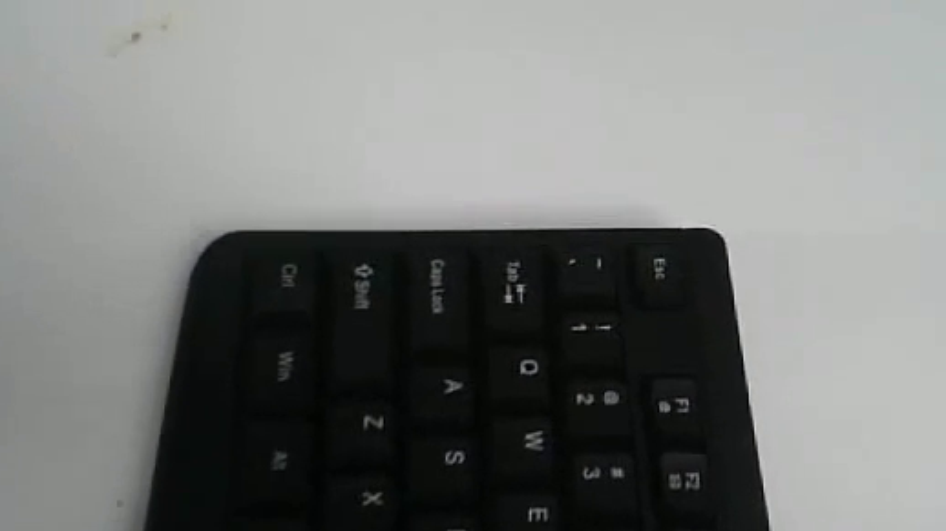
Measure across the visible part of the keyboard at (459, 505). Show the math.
True span ≈ 14.5 cm
Edge pixels: (146, 526), (760, 486)
Apparent span = √((760 - 146)² + (526 - 486)²) = 615 px
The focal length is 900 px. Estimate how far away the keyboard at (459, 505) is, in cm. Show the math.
Depth = focal length × true span / apparent span = 900 × 14.5 / 615 = 21.2 cm
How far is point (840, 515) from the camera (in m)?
0.235
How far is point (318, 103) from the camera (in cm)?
27.2
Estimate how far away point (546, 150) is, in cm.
27.1
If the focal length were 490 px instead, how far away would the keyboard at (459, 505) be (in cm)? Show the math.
Depth = focal length × true span / apparent span = 490 × 14.5 / 615 = 11.6 cm
